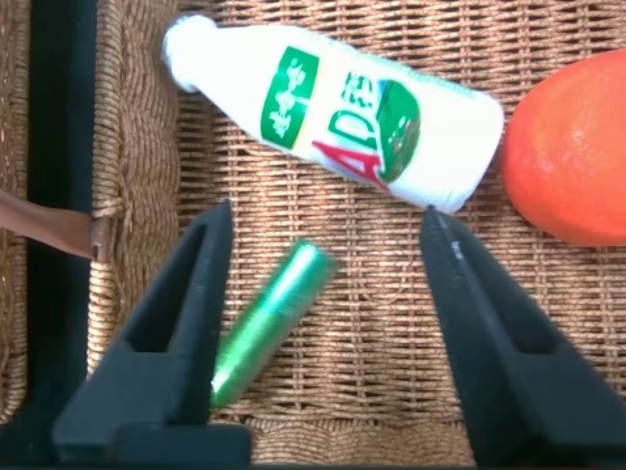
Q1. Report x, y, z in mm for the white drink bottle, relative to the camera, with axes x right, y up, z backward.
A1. [38, 43, -161]

